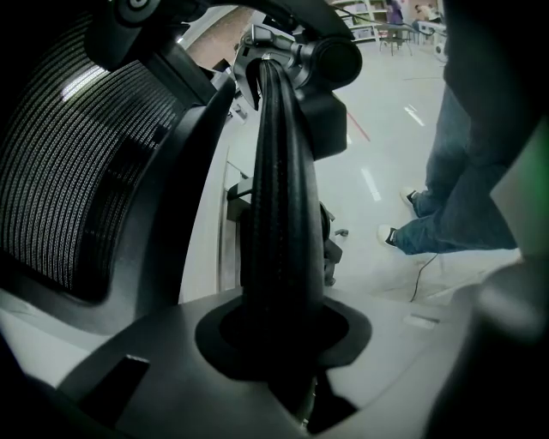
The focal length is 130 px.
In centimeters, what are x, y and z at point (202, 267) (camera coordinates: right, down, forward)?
(-37.1, 24.2, 57.5)

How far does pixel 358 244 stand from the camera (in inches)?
34.57

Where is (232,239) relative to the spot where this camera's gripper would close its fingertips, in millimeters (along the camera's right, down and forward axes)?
(-373, 116, 941)

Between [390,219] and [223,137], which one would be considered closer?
[390,219]

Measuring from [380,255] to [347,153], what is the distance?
959mm

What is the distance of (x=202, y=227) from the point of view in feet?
2.120

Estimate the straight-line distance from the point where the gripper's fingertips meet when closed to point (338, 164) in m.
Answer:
1.302

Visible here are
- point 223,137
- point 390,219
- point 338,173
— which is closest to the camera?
point 390,219

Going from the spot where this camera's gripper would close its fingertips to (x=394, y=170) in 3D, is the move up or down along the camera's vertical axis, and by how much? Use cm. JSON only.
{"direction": "up", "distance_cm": 47.5}

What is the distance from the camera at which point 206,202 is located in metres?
0.698

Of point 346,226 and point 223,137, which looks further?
point 223,137

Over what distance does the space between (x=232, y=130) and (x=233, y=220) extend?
2573mm

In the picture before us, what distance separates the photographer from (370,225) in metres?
0.865

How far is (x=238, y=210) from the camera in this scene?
37.80 inches

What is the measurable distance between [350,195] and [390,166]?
18.26 inches

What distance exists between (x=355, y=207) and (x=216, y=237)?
1.013 meters

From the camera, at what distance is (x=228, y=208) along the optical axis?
906 millimetres

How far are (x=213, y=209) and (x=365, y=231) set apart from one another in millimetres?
1050

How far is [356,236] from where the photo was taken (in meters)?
0.901

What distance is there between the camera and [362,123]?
107.5 centimetres

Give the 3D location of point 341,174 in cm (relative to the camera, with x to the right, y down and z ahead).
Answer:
(59.7, -41.2, 107.9)

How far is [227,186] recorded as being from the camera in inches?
28.99

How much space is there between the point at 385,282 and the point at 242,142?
2681 mm

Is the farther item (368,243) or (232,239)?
(232,239)

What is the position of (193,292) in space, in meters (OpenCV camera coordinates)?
(-0.439, 0.389, 0.566)

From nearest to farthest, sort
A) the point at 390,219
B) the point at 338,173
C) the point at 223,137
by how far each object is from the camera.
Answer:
1. the point at 390,219
2. the point at 338,173
3. the point at 223,137

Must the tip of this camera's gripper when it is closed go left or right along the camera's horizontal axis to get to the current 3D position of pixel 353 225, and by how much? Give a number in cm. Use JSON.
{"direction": "right", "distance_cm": 59.7}
